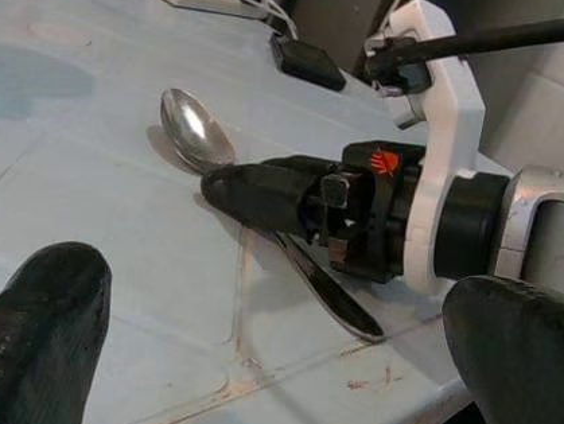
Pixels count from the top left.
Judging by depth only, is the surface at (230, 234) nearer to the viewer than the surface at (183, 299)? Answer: no
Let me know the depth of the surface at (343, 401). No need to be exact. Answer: 199 millimeters
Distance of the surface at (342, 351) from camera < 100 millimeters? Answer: no
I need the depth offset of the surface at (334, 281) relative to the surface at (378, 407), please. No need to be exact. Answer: 58 millimeters
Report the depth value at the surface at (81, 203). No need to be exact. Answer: 242 millimeters
